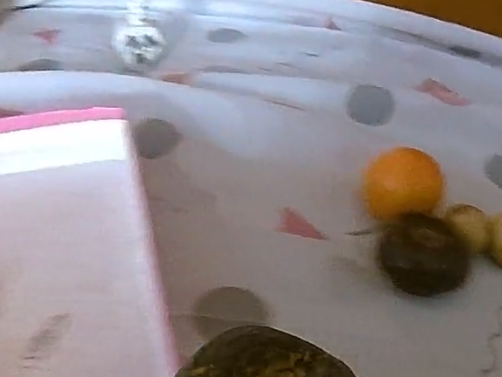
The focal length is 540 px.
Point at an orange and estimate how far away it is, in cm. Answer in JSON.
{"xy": [402, 181], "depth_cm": 24.4}
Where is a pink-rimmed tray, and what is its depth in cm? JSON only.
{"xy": [1, 244], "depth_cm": 21.3}
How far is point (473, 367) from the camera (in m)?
0.21
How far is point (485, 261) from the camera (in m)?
0.26
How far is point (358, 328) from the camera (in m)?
0.21
